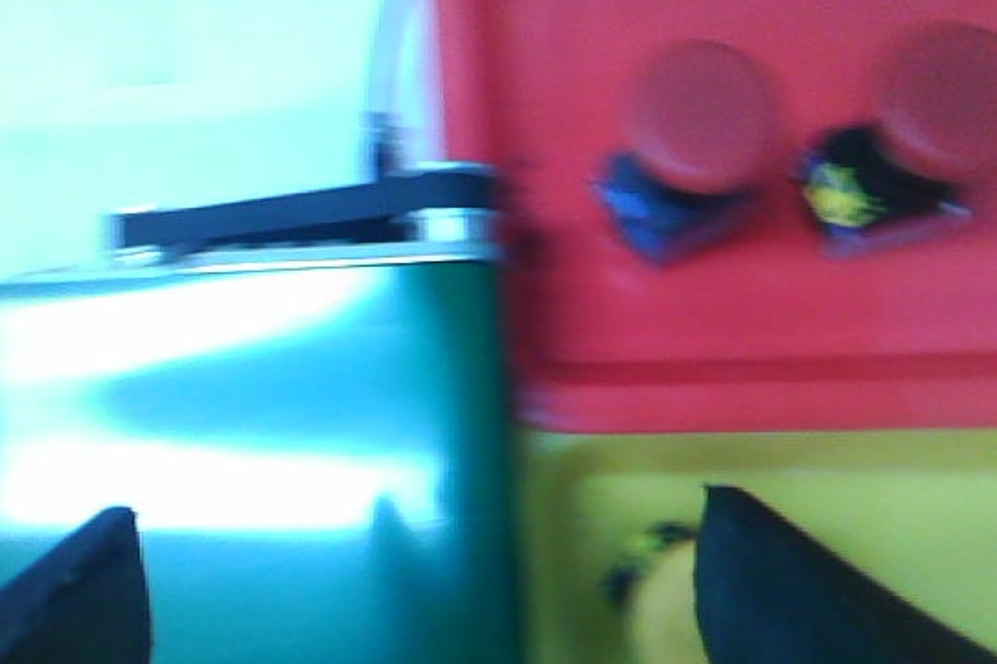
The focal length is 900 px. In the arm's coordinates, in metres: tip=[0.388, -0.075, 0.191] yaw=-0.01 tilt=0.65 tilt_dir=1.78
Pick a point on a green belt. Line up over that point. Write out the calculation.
Green belt: pixel (199, 433)
Where the gripper would land: (498, 567)
Gap right in the image ≈ -0.073 m
Gap up in the image ≈ 0.034 m
Image right, in the arm's axes = (cos(yaw), sin(yaw)) = (cos(-0.01), sin(-0.01)) = (1.000, -0.010)
Image up, in the arm's axes = (-sin(yaw), cos(yaw)) = (0.010, 1.000)
Move = gap right × image right + gap up × image up = -0.073 × (1.000, -0.010) + 0.034 × (0.010, 1.000) = (-0.073, 0.035) m
New position = tip + move = (0.388, -0.075) + (-0.073, 0.035) = (0.315, -0.040) m
Distance to move = √((-0.073)² + 0.035²) = 0.081 m
Lined up to begin with (within 0.02 m)? 0.081 ≥ 0.02, so no
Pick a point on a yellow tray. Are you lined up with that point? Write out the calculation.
Yellow tray: pixel (880, 515)
Where the gripper would land: (498, 567)
Gap right in the image ≈ 0.109 m
Gap up in the image ≈ 0.012 m
Image right, in the arm's axes = (cos(yaw), sin(yaw)) = (cos(-0.01), sin(-0.01)) = (1.000, -0.010)
Image up, in the arm's axes = (-sin(yaw), cos(yaw)) = (0.010, 1.000)
Move = gap right × image right + gap up × image up = 0.109 × (1.000, -0.010) + 0.012 × (0.010, 1.000) = (0.109, 0.011) m
New position = tip + move = (0.388, -0.075) + (0.109, 0.011) = (0.497, -0.064) m
Distance to move = √(0.109² + 0.011²) = 0.110 m
Lined up (within 0.02 m)? 0.110 ≥ 0.02, so no
